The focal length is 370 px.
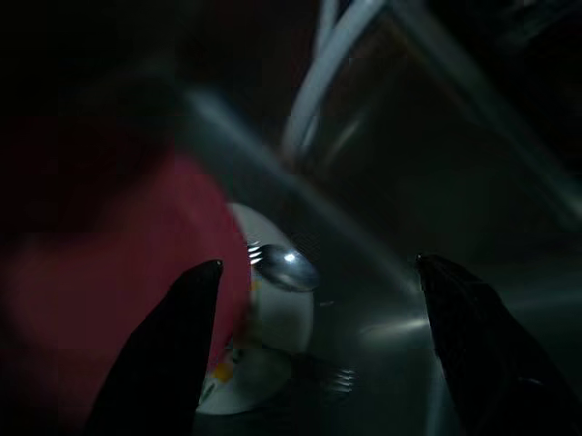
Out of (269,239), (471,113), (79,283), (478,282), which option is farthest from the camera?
(269,239)

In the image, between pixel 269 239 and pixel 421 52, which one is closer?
pixel 421 52

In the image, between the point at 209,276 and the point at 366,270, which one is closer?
the point at 209,276

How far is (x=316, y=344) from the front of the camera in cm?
34.8

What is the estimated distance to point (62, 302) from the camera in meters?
0.208

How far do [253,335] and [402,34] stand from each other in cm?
26.3

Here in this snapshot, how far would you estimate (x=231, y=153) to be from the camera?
0.356 metres

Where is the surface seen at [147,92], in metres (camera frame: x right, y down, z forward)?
(-0.124, -0.105, 0.322)

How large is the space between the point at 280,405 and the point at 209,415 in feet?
0.200

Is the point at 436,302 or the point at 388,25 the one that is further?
the point at 388,25

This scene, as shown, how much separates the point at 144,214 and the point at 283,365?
0.174 meters

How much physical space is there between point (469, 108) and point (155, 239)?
0.250m

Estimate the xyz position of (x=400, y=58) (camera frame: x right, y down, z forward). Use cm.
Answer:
(8.2, -11.3, 27.0)

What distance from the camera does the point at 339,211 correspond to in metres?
0.395

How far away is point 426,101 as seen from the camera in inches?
11.00

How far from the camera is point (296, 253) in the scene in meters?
0.348

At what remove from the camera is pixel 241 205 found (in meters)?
0.354

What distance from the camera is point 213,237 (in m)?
0.283

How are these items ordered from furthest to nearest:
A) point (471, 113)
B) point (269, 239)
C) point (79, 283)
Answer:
point (269, 239)
point (471, 113)
point (79, 283)

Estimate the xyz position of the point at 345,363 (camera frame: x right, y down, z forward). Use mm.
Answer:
(54, 147, 356)

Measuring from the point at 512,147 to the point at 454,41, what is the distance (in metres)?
0.093

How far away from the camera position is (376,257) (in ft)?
1.324

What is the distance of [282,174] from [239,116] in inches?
2.84
